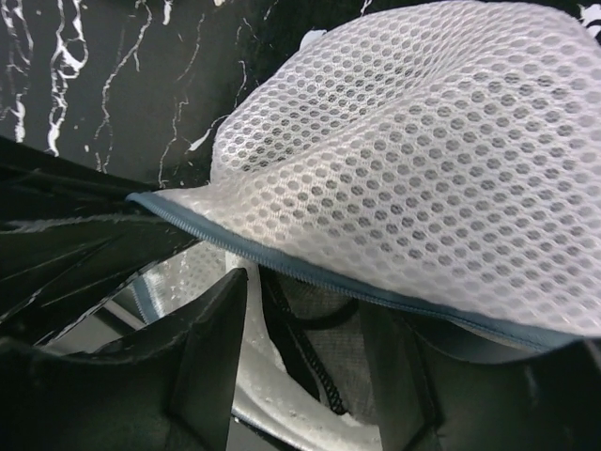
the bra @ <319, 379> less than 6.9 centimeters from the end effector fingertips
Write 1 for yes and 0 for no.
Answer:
1
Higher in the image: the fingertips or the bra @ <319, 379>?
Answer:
the fingertips
